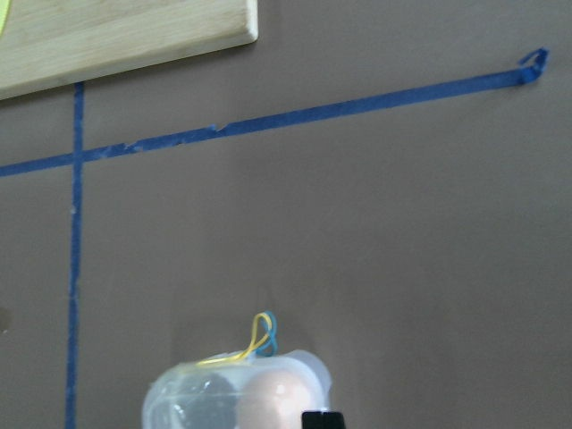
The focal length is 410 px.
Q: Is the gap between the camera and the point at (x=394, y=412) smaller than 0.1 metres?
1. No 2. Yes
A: 1
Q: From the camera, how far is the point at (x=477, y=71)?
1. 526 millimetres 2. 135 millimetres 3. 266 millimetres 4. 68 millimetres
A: 3
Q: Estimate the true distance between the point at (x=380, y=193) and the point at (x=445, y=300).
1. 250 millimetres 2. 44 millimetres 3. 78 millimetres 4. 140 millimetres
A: 3
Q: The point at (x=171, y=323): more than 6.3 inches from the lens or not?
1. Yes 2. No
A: 1
